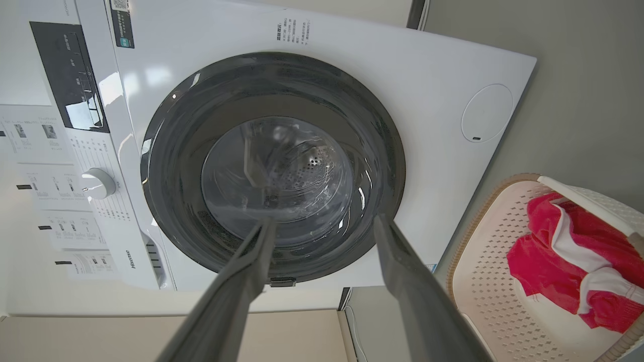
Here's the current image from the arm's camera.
What's the distance to the spot at pixel <368, 350> from the camera position? [metres] Round it.
It's about 1.32 meters away.
Determine whether the spot at pixel <355, 171> or the spot at pixel <79, 345> is closer to the camera.
That's the spot at pixel <355, 171>.
The spot at pixel <443, 99> — depth? [metres] Round it.
I'd say 0.47 meters.
Give the depth of the spot at pixel <91, 224> relative to the camera. [metres] Round it.
Estimated at 1.14 meters.
How far off is the spot at pixel <273, 277> from whoever took this picture? [metres] Round it.
Close to 0.60 meters.
i need the depth for the spot at pixel <207, 176>
[metres] Round it.
Looks like 0.49 meters.
How far is the spot at pixel <79, 345> from the spot at pixel <273, 277>? [metres] Round it.
About 1.58 meters apart.
